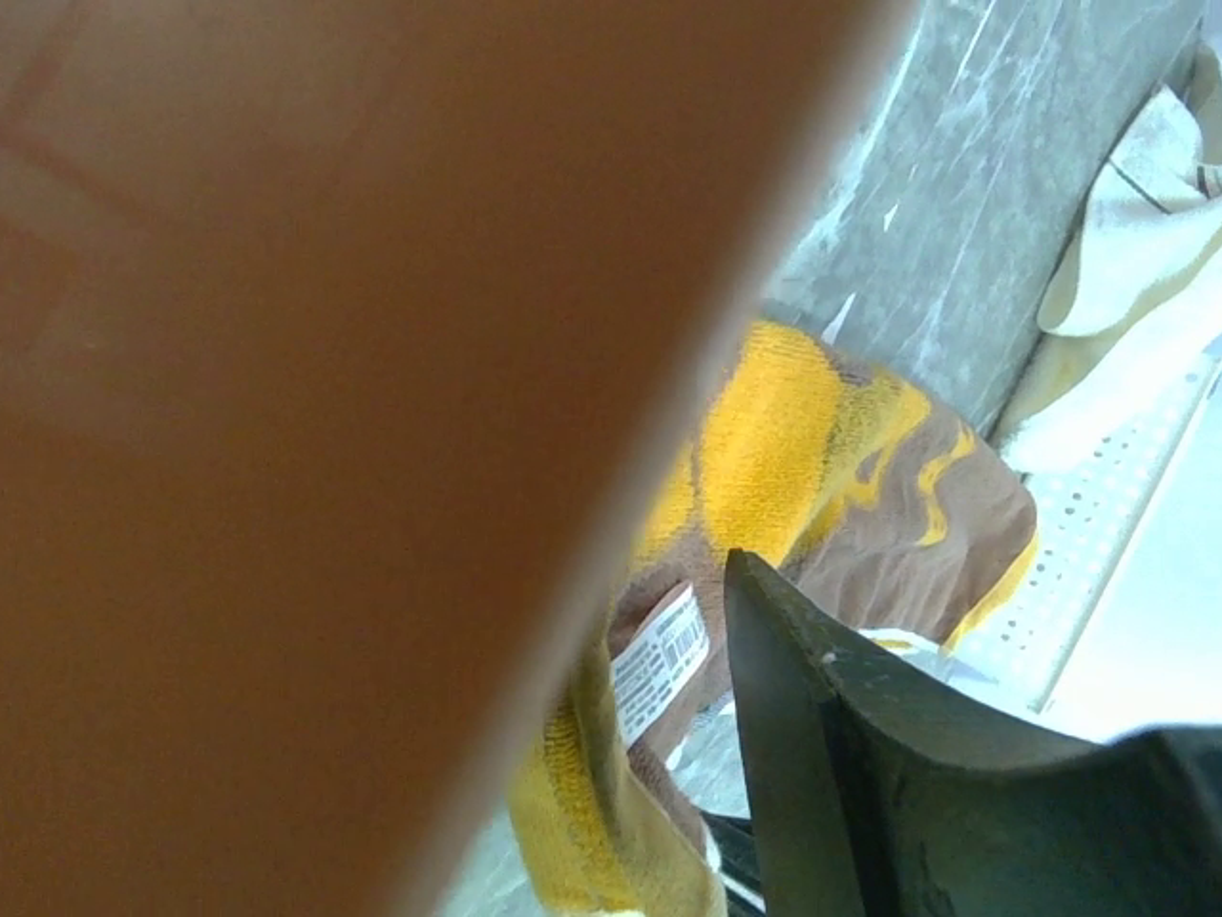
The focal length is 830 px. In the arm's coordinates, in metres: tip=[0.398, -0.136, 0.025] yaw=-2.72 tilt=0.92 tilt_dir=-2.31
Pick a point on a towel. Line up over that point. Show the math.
Towel: pixel (835, 476)
Where the gripper would land: (561, 542)
Error right in the picture ≈ 0.115 m
Error up in the picture ≈ -0.042 m (as if seen from straight overhead; perspective puts the point's pixel above the landing spot)
Picture right, in the arm's axes = (cos(yaw), sin(yaw)) = (cos(-2.72), sin(-2.72)) = (-0.912, -0.409)
Picture up, in the arm's axes = (-sin(yaw), cos(yaw)) = (0.409, -0.912)
Move = error right × picture right + error up × picture up = 0.115 × (-0.912, -0.409) + (-0.042) × (0.409, -0.912) = (-0.122, -0.009) m
Goal = tip + move = (0.398, -0.136) + (-0.122, -0.009) = (0.276, -0.145) m
Distance to move = √((-0.122)² + (-0.009)²) = 0.122 m
Lined up to begin with (within 0.02 m)? 0.122 ≥ 0.02, so no
